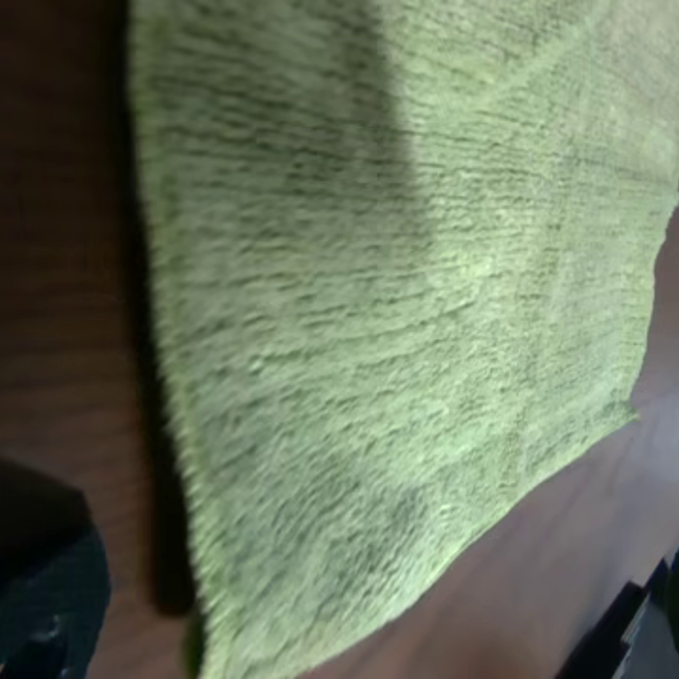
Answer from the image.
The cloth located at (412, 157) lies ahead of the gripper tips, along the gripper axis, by 0.07 m.
